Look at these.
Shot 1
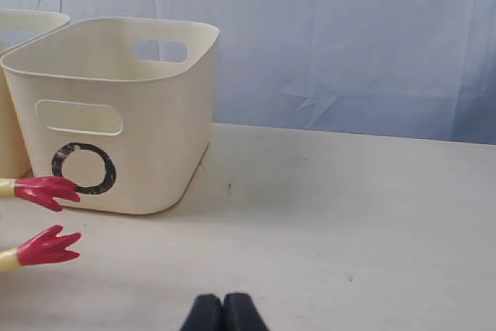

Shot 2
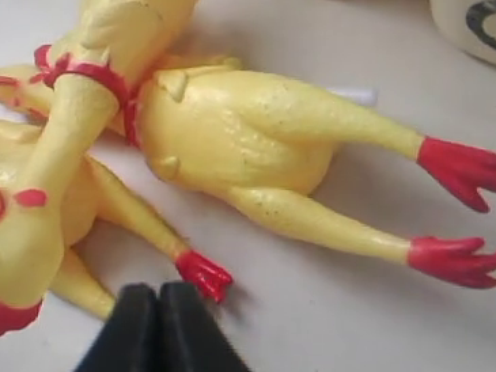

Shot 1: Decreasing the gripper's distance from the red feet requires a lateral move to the left.
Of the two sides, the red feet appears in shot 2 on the right.
